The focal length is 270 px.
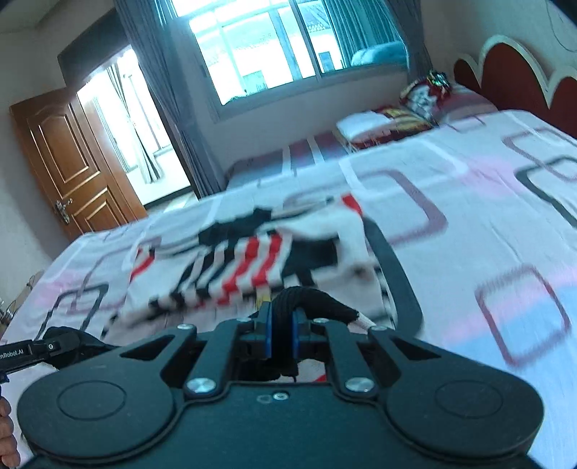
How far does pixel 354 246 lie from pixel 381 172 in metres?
0.262

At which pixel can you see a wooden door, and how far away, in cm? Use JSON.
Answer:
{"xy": [72, 162], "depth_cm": 159.9}

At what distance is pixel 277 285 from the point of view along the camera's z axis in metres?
0.347

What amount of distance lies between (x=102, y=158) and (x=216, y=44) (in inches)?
57.50

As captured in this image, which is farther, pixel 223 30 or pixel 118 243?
pixel 223 30

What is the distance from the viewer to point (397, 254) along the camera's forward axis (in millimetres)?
329

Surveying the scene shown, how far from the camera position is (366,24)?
2.350 meters

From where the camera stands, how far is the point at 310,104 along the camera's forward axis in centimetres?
182.7

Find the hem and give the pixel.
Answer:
(317, 301)

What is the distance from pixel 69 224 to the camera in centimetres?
155.6

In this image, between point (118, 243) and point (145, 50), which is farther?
point (145, 50)

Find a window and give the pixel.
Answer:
[274,53]

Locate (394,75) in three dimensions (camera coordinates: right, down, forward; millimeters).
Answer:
(867, -1372, 1681)

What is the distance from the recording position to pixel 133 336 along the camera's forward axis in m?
0.350

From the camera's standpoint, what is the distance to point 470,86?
139.2 cm

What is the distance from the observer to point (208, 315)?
343mm

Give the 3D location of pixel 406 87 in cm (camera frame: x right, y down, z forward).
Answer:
(89.3, -117.3, 156.6)

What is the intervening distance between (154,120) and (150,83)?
2.034 metres

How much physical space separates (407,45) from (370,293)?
217.7 centimetres

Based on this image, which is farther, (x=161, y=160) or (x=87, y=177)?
(x=161, y=160)
